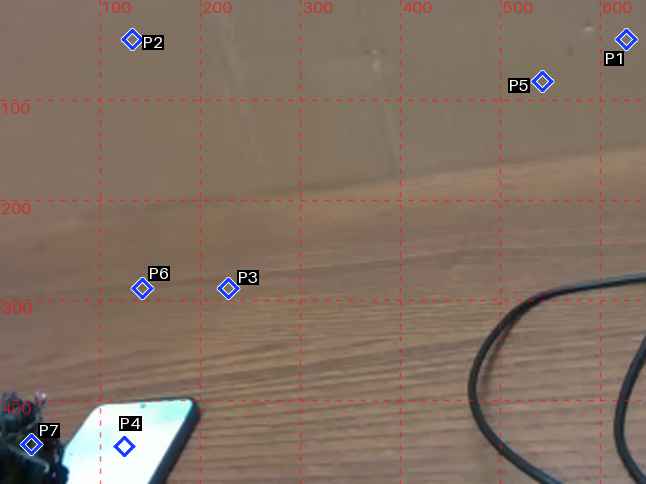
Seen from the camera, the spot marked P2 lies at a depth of 26.6 in.
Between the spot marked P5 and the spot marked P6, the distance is 15.5 in.
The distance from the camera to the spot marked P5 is 22.3 in.
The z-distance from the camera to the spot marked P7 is 3.9 in.
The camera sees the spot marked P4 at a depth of 15.9 in.
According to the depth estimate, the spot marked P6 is 23.4 in from the camera.
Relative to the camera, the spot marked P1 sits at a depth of 20.8 in.
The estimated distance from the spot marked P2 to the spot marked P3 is 11.5 in.
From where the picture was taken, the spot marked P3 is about 21.7 in away.
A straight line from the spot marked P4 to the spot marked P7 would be 12.8 in long.
